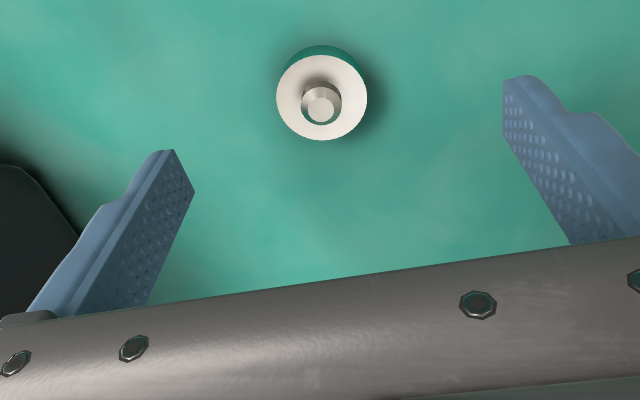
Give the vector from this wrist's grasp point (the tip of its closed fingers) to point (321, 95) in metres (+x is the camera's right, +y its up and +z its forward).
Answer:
(-0.004, 0.019, 0.013)

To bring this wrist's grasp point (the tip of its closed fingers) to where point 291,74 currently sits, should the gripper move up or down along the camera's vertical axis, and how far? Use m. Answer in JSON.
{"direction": "up", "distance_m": 0.028}

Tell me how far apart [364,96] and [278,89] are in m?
0.03

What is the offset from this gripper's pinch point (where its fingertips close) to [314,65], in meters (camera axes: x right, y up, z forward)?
(-0.007, 0.031, 0.015)

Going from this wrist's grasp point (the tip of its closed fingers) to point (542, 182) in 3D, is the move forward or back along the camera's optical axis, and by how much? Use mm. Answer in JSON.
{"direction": "back", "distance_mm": 37}

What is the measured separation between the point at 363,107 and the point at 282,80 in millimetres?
34

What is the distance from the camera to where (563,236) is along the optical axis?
8.99 inches

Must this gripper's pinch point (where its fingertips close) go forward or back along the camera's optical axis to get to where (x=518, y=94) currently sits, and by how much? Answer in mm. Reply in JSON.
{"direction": "back", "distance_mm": 25}

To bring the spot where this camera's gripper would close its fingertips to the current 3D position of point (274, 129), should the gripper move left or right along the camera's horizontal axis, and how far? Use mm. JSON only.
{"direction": "left", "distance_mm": 25}

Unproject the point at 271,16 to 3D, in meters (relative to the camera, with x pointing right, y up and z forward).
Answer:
(-0.019, 0.070, 0.168)

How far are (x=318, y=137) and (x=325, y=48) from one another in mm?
36

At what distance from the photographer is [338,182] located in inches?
8.37

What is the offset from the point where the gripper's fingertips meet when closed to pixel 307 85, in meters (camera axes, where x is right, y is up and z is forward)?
(-0.010, 0.024, 0.020)

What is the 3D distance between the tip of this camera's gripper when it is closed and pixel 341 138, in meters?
0.05

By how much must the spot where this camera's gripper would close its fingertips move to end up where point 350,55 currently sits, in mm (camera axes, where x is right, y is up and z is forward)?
(7, 37, 24)

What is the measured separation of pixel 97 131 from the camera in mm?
200

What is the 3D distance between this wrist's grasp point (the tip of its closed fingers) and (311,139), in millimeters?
49

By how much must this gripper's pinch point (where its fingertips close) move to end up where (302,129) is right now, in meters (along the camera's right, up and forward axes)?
(-0.012, 0.009, 0.031)

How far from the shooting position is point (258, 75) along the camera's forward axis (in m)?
0.18

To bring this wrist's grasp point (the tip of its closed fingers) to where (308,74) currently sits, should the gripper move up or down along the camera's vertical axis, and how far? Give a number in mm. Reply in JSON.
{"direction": "up", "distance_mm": 28}
